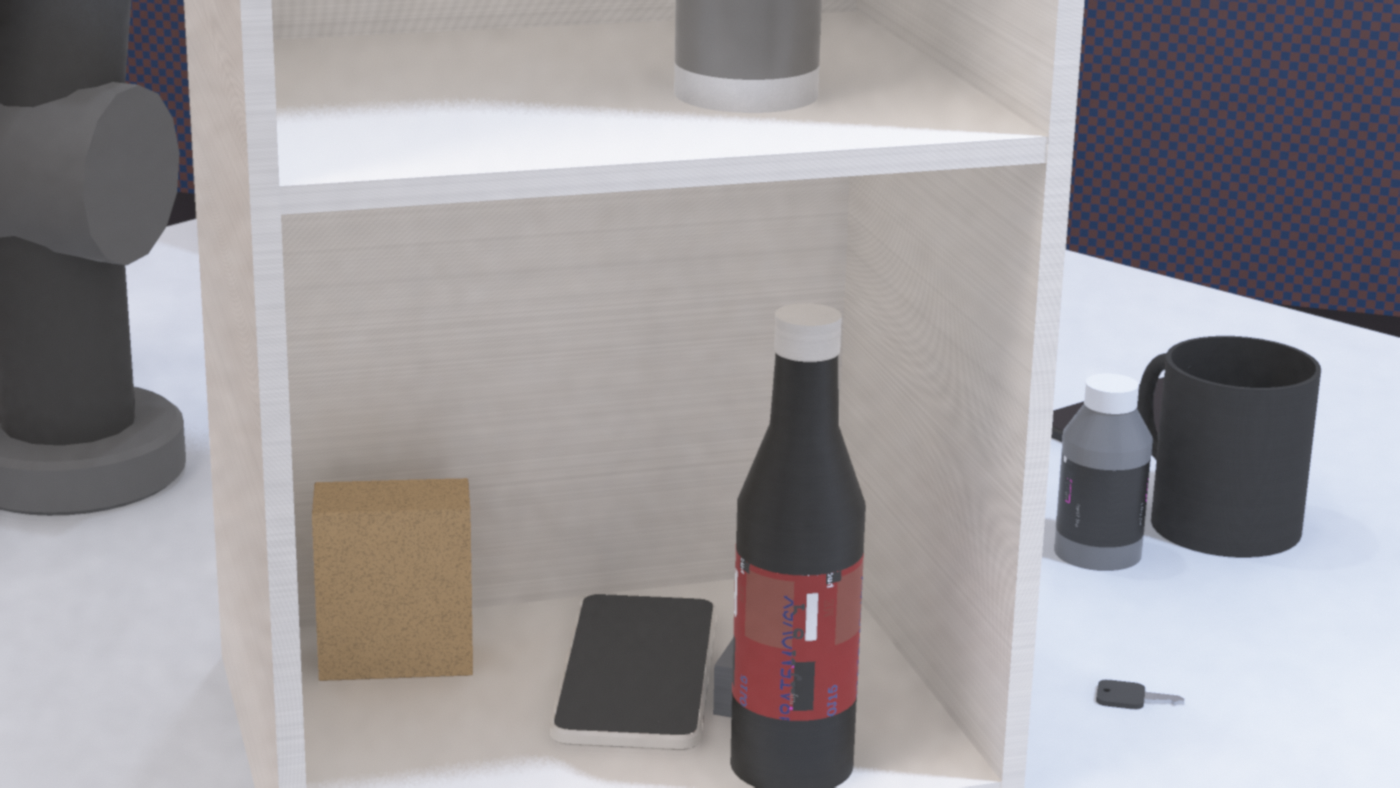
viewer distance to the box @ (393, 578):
1.3 m
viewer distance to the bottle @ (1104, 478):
1.4 m
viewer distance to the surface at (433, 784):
1.2 m
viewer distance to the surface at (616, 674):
1.3 m
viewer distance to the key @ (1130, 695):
1.3 m
